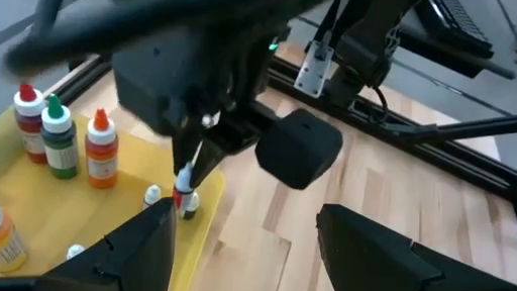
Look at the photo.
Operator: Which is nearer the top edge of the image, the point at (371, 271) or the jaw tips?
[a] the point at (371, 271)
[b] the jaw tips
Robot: b
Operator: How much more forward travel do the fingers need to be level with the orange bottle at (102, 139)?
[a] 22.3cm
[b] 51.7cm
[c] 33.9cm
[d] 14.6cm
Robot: a
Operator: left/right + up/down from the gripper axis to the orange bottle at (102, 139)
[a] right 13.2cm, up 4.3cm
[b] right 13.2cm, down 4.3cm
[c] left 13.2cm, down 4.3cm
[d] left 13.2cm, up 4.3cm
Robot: c
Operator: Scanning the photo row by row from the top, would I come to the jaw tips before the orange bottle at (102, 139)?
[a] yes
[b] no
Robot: b
